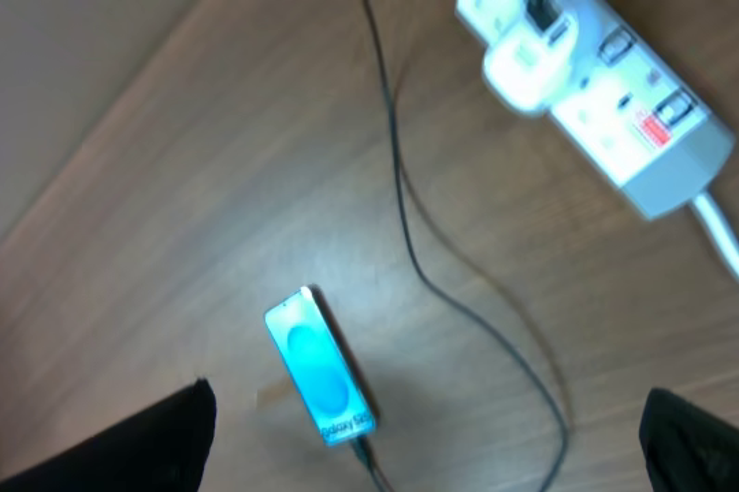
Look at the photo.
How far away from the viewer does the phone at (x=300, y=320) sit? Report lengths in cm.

42.6

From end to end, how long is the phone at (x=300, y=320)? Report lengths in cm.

14.5

